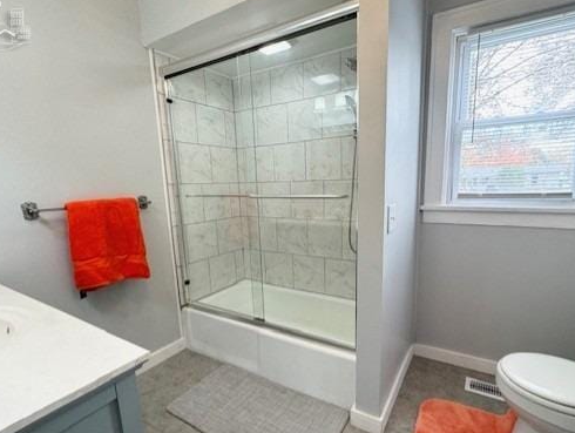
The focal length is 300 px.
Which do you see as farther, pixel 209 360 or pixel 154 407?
pixel 209 360

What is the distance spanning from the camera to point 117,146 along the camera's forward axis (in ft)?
6.06

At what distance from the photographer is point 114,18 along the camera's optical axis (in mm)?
1836

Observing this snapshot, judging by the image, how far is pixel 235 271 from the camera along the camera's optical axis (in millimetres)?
2625

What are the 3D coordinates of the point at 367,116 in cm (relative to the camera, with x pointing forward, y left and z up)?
(120, -32, 39)

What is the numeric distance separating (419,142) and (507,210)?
609 millimetres

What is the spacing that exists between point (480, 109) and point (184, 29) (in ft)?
5.56

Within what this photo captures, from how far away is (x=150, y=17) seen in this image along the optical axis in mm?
1888

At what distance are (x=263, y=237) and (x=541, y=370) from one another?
79.1 inches

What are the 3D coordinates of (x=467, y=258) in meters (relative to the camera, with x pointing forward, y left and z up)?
(1.73, -1.08, -0.26)

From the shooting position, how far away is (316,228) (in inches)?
95.4

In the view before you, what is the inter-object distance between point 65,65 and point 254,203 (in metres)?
1.45

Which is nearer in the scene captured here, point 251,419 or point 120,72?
point 251,419

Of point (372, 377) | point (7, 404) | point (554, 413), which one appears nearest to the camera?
point (7, 404)

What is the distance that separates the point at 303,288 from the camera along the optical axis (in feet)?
8.17

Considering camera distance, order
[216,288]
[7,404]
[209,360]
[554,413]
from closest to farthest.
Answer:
1. [7,404]
2. [554,413]
3. [209,360]
4. [216,288]

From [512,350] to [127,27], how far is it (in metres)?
2.92

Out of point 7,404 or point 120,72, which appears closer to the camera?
point 7,404

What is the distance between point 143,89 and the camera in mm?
1975

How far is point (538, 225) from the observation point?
1.52 meters

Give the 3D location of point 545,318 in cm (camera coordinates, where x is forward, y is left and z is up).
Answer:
(154, -141, -56)

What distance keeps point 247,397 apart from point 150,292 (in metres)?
0.93

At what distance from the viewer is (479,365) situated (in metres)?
1.74
